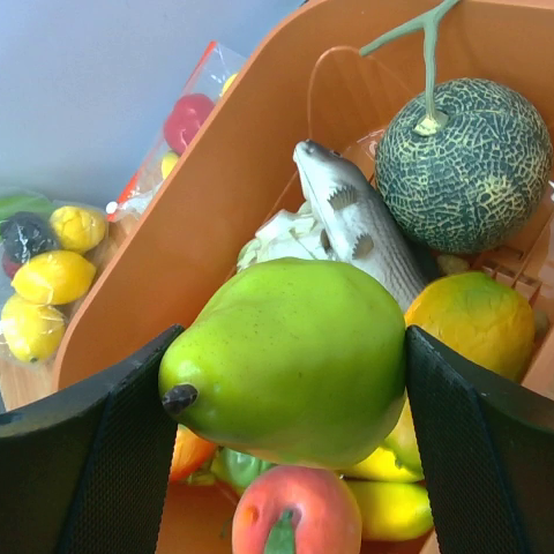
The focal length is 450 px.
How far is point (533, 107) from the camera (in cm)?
28.6
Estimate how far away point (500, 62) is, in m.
0.296
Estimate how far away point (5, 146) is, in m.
0.544
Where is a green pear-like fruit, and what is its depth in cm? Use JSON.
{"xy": [286, 372], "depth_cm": 10.9}
